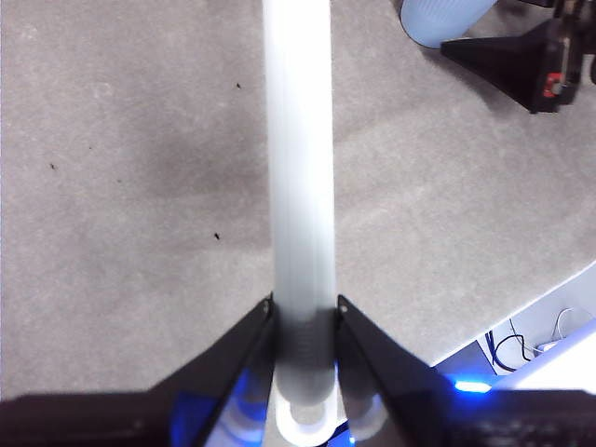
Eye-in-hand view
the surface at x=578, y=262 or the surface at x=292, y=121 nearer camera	surface at x=292, y=121
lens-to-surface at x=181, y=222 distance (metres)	0.30
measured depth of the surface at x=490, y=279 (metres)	0.32
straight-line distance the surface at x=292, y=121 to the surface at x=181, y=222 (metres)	0.21
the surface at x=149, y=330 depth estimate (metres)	0.28
